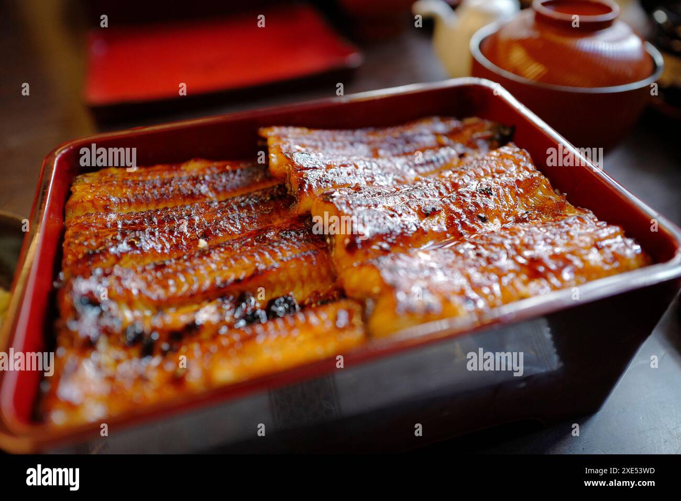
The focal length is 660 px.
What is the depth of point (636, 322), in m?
0.203
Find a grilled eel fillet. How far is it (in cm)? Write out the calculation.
Position in the image: (476, 235)
Endpoints: (331, 248), (631, 240)
Size in pixels = √((631 − 331)² + (248 − 240)²) = 300 px
Physical size ≈ 10.0 cm
Distance from the camera = focal length × physical size ÷ size in pixels = 660 × 10.0 ÷ 300 = 22.0 cm
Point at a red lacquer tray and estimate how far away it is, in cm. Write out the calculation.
Position in the image: (211, 55)
Endpoints: (87, 72), (354, 47)
Size in pixels = √((354 − 87)² + (72 − 47)²) = 268 px
Physical size ≈ 16.7 cm
Distance from the camera = focal length × physical size ÷ size in pixels = 660 × 16.7 ÷ 268 = 41.1 cm
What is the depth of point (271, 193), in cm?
25.2
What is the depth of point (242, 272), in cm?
22.1
